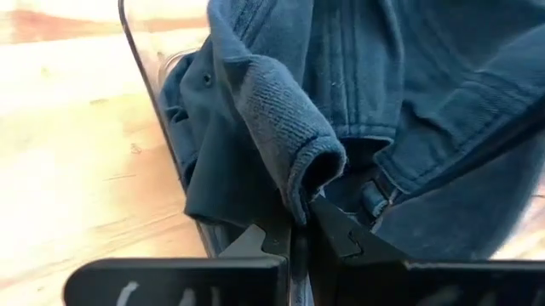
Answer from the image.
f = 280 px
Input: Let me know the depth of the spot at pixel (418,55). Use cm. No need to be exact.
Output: 18 centimeters
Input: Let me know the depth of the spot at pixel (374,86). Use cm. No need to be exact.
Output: 16 centimeters
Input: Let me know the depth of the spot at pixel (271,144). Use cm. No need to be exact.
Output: 9 centimeters
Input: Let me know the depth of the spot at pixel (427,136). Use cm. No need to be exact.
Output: 16 centimeters
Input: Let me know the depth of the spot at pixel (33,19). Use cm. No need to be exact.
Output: 19 centimeters
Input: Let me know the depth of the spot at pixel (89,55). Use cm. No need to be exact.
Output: 20 centimeters
